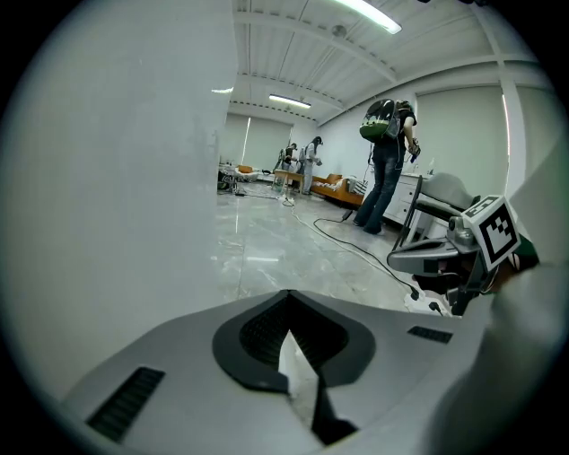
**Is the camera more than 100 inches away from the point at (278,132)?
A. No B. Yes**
B

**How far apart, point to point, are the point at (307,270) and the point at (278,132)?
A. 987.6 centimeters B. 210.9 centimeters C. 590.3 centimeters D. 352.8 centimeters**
C

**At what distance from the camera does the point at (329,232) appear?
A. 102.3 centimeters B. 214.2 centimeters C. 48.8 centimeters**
A

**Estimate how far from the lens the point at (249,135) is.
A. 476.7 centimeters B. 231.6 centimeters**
A

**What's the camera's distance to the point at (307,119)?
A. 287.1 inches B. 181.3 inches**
B

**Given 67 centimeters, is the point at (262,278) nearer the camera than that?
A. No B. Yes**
B

